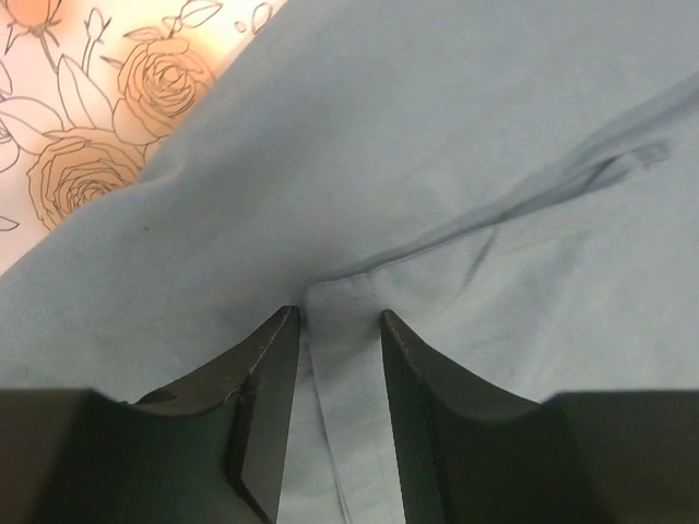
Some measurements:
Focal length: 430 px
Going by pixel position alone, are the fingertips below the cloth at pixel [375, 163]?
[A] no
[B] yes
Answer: B
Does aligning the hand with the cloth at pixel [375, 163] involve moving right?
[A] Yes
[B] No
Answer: A
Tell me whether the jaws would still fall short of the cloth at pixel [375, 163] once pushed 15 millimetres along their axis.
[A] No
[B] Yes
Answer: B
